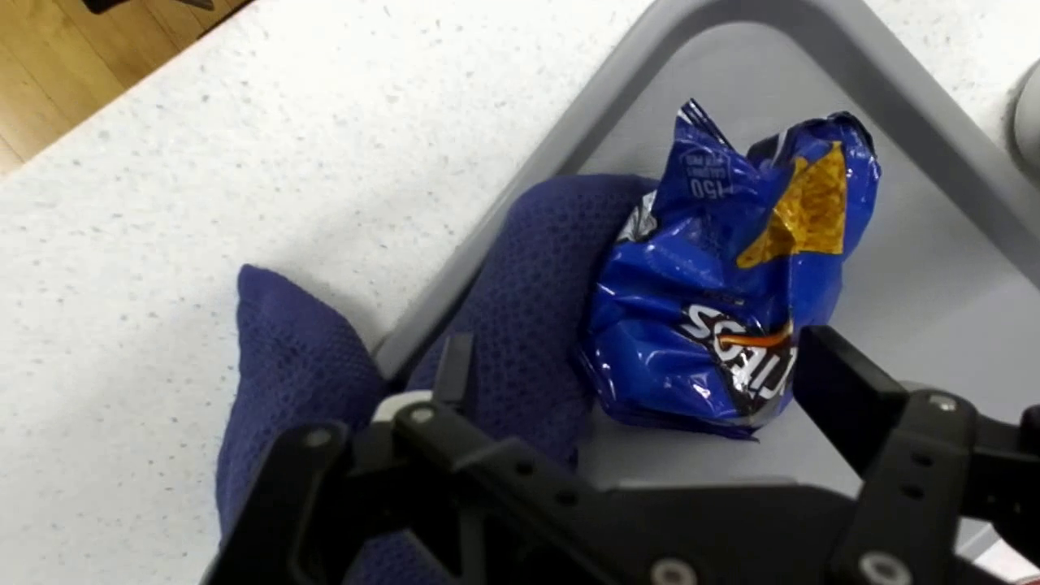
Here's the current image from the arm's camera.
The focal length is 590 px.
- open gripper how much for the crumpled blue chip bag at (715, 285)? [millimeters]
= 84
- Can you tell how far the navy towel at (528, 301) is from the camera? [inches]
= 8.1
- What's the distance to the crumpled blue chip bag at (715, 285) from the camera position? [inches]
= 8.0
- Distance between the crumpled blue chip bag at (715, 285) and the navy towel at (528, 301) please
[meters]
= 0.064
